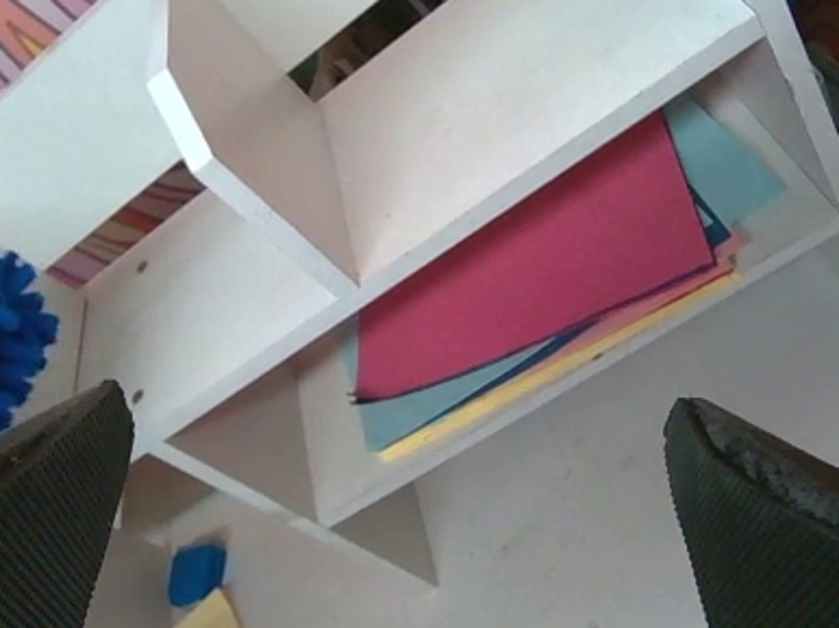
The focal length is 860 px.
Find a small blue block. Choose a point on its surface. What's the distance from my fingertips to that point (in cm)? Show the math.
Where the fingertips would meet: at (397, 411), depth ≈ 14.9 cm
Small blue block: at (198, 563), depth ≈ 68.4 cm
Forward = object depth − fingertip depth = 68.4 − 14.9 = 53.5 cm
Right of the fingertips ≈ -16.4 cm
Down from the fingertips ≈ 18.4 cm
Total distance = √(forward² + right² + down²) = √(53.5² + (-16.4)² + 18.4²) = 58.9 cm
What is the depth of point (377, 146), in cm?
40.6
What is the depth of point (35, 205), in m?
0.46
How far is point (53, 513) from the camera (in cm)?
11.8
